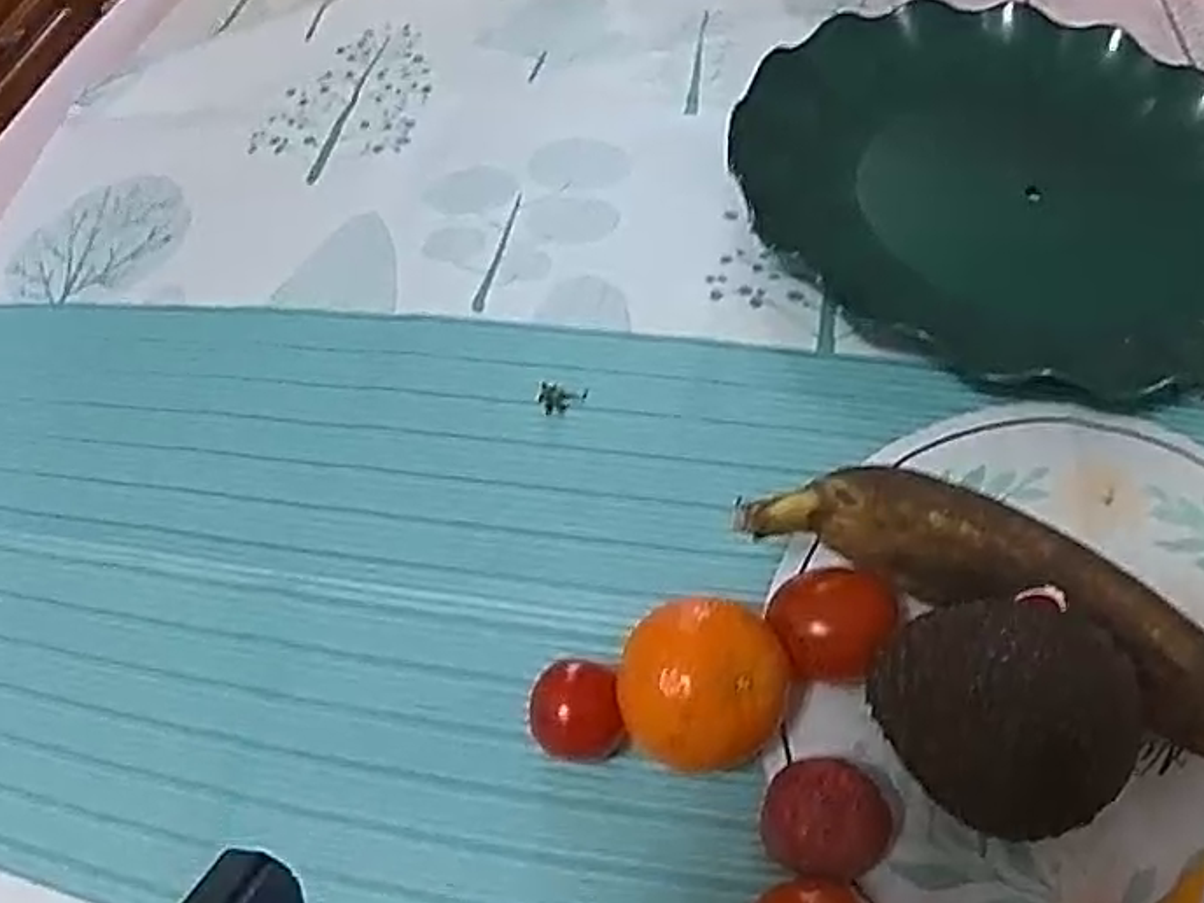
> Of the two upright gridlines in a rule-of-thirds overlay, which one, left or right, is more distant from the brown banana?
Left.
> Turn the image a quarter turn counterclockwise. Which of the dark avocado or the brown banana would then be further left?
The brown banana.
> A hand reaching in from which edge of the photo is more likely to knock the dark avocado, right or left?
Right.
